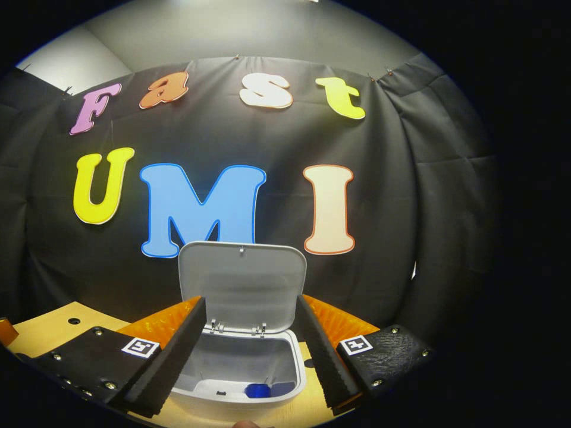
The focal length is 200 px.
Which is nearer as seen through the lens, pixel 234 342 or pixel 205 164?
pixel 234 342

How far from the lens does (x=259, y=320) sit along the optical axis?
0.280m

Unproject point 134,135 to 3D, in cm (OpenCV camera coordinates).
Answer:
(-47.7, -30.8, 42.1)

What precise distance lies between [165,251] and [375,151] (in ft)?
2.559

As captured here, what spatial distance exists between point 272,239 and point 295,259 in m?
0.246

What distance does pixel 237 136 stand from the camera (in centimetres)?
50.9

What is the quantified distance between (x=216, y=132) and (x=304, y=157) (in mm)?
278

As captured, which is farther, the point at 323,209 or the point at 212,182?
the point at 323,209

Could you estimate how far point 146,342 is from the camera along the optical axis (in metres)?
0.050

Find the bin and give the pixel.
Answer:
(239, 386)

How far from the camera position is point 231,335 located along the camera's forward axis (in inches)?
10.31

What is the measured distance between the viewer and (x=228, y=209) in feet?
1.601

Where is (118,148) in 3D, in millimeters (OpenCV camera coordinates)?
(-531, -260, 402)

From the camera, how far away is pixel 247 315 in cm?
27.6

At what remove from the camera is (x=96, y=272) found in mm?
361

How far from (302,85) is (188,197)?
2.105 feet

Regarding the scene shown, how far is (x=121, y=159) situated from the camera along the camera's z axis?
0.406m

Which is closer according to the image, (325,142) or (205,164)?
(205,164)
